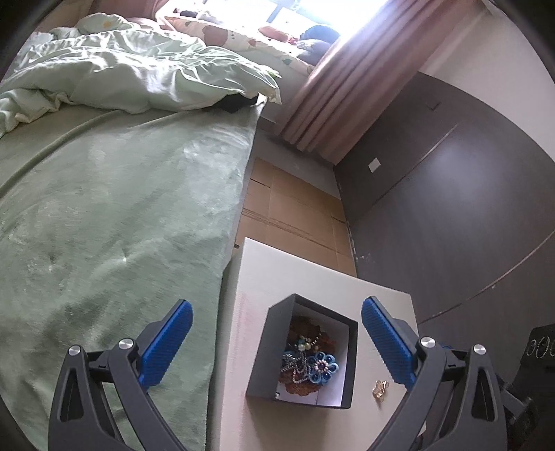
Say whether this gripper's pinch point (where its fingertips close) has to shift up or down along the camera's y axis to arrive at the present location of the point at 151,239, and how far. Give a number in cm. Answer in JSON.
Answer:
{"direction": "up", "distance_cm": 3.2}

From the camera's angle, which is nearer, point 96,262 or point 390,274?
point 96,262

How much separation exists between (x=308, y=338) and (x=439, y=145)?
1177 mm

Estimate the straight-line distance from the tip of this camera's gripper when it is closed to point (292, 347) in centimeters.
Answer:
12.2

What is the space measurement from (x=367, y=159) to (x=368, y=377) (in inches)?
56.44

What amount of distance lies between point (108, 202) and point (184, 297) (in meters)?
0.170

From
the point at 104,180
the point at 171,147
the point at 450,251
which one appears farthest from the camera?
the point at 450,251

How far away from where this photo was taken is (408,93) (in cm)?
106.0

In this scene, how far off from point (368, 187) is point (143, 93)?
4.314 ft

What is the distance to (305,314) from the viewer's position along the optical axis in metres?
0.243

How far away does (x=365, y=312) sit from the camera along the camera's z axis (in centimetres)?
10.5

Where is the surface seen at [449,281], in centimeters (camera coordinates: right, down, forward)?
(68.1, 17.3, 63.1)

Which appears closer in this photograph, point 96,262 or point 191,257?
point 96,262

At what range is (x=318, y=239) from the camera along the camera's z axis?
1146 mm

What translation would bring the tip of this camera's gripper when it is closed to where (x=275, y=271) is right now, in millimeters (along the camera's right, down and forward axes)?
(-3, 14, 177)

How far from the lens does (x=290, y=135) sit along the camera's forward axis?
4.840 feet

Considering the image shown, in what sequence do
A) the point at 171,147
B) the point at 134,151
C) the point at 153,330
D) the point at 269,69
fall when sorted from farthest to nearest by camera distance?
the point at 269,69 > the point at 171,147 > the point at 134,151 > the point at 153,330

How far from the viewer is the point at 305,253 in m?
1.037

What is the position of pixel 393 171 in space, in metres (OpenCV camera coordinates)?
(0.698, -0.396, 1.104)

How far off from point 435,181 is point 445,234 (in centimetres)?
28.7

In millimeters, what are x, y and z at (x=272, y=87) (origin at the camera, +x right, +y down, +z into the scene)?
(-18, -487, 567)

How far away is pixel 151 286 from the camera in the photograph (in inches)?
8.03

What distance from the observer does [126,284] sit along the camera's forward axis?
0.186m

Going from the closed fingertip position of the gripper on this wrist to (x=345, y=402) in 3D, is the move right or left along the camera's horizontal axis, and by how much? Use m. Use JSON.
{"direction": "right", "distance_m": 0.078}

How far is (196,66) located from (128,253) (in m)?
0.578

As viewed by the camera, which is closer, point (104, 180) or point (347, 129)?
point (104, 180)

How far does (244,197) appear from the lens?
1.045m
